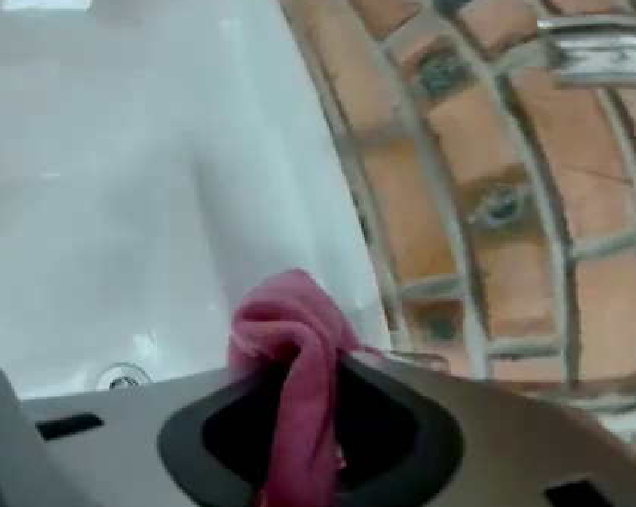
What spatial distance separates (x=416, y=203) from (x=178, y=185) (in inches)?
7.35

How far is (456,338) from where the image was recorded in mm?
159

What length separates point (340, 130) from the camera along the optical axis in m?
0.20

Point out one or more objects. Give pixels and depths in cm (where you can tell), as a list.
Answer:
- folded pink cloth [294, 396]: 9.2 cm
- drain [123, 379]

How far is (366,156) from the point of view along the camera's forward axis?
184mm

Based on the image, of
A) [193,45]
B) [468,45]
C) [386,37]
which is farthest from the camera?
[193,45]

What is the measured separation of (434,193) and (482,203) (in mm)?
34

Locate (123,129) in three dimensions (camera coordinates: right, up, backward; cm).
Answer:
(-16.9, 10.4, -14.6)

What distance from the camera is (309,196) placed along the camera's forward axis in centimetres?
19.8

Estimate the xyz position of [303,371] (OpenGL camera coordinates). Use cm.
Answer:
(-0.6, -5.0, -9.3)

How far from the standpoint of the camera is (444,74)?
0.399 feet

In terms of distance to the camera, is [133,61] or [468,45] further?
[133,61]

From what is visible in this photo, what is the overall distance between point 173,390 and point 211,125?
20.3cm

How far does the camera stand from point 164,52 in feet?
0.53

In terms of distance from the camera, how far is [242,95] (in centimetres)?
19.4

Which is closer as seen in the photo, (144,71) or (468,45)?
(468,45)

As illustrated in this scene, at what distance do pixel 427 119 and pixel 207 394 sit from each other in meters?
0.20

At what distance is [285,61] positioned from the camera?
0.671 ft
